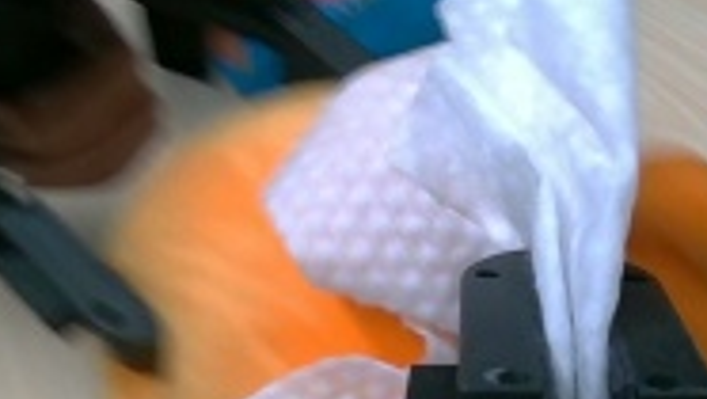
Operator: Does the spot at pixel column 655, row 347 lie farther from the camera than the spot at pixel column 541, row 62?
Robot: No.
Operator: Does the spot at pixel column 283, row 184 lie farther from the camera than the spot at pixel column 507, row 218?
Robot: Yes.
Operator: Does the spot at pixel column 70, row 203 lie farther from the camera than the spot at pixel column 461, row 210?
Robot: Yes.
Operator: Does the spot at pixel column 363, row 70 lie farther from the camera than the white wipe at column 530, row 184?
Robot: Yes.
